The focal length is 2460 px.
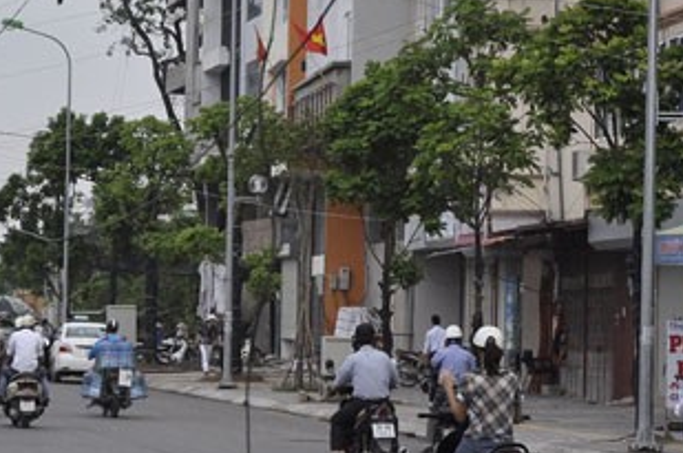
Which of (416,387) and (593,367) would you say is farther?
(416,387)

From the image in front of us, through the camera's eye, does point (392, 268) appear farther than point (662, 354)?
Yes

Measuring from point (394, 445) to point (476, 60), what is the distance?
72.7 ft

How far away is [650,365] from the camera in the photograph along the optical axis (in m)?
32.5

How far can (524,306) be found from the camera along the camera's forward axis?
2204 inches

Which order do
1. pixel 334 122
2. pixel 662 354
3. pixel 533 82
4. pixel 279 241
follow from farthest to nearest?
1. pixel 279 241
2. pixel 334 122
3. pixel 662 354
4. pixel 533 82

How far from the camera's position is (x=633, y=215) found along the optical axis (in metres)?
35.2

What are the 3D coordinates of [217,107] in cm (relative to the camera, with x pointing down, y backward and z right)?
(-322, -6627, -334)

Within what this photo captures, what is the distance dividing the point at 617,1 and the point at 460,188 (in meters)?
9.10

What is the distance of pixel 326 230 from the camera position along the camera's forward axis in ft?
234

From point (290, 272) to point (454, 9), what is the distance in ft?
107

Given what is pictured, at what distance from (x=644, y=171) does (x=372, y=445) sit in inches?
416

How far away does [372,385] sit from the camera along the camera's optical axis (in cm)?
2452

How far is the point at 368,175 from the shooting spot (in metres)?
50.4

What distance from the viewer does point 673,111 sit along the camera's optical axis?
3708 centimetres

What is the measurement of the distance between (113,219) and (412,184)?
3150 cm

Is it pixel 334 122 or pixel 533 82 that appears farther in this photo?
pixel 334 122

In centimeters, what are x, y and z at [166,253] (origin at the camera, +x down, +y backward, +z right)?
(77, -7153, -508)

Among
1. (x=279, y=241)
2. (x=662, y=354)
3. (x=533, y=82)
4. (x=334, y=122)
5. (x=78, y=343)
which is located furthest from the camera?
(x=279, y=241)

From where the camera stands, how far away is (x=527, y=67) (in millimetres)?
36189

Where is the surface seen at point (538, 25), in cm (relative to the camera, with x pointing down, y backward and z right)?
(-412, -5036, 403)

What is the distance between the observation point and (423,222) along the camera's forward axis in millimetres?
48043

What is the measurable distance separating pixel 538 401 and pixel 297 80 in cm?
2679
